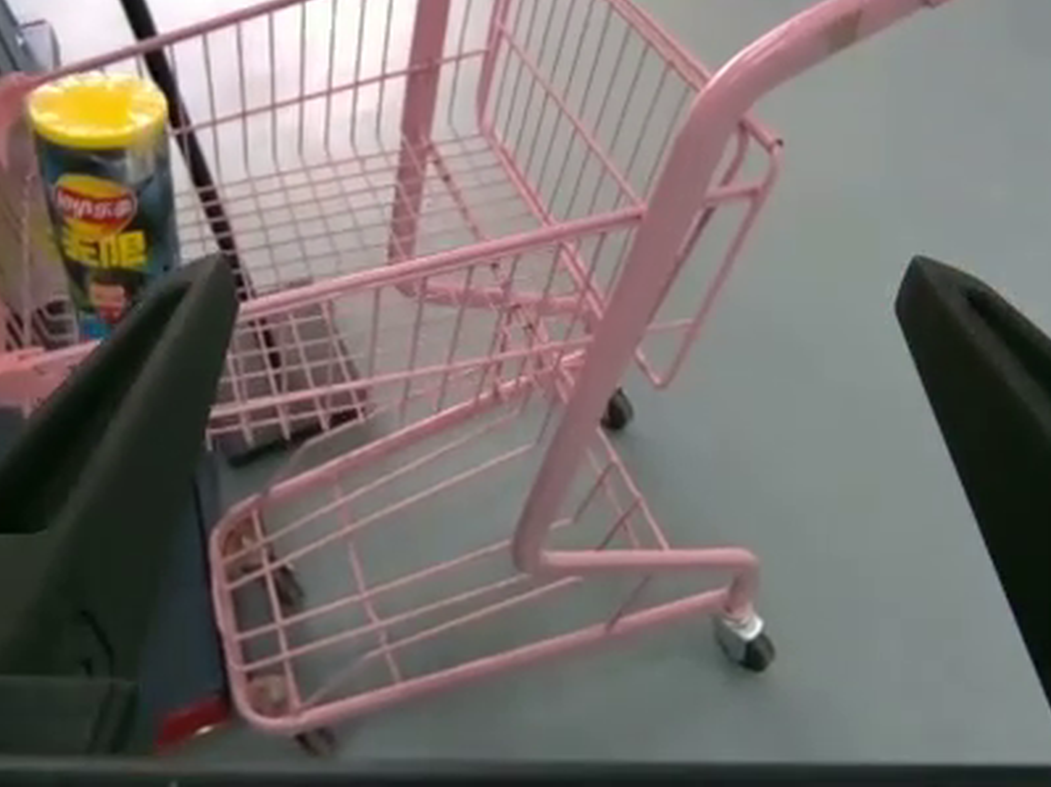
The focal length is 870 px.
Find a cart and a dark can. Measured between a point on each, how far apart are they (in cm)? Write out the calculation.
Cart: pixel (433, 527), depth ≈ 115.7 cm
Dark can: pixel (93, 114), depth ≈ 45.7 cm
Offset in the image plane ≈ 40.9 cm
Depth offset = 115.7 − 45.7 = 70.0 cm
Total distance = √(offset in the image plane² + depth offset²) = √(40.9² + 70.0²) = 81.1 cm
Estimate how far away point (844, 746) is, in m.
0.99
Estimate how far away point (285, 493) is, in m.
1.12
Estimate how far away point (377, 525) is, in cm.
115.4
